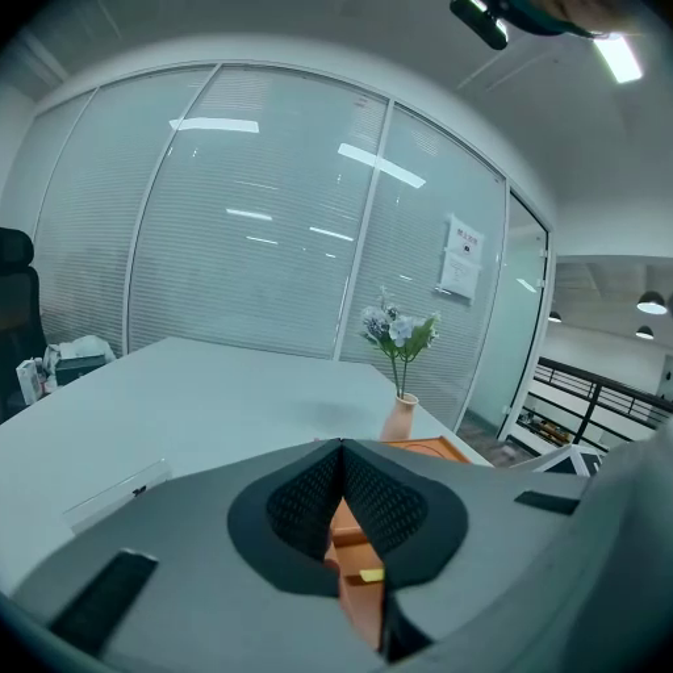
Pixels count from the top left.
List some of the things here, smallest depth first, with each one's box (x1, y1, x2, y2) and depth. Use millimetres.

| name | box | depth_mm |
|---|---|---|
| pink vase | [380, 393, 418, 442] | 368 |
| white paper sign | [439, 214, 482, 300] | 1134 |

